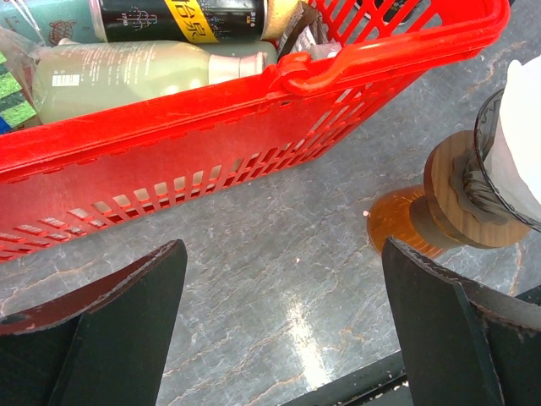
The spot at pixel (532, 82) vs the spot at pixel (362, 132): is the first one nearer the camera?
Yes

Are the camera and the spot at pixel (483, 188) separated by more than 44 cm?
No

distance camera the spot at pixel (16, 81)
27.1 cm

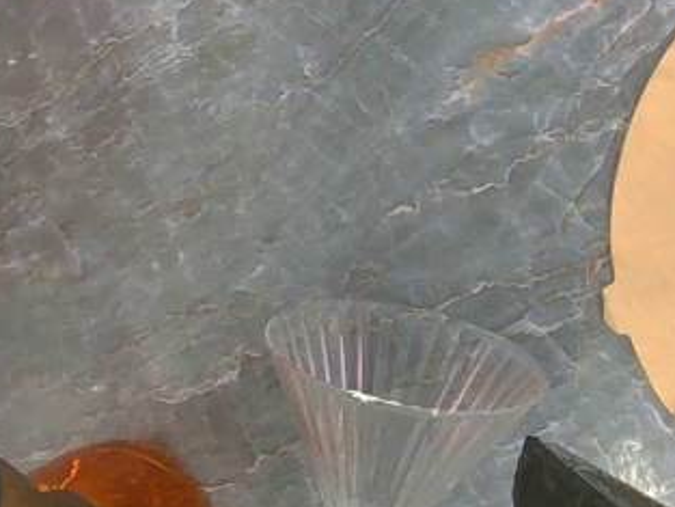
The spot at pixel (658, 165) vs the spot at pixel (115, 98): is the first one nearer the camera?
Yes

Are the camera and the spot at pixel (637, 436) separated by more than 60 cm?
No

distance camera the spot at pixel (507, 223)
36.2 cm

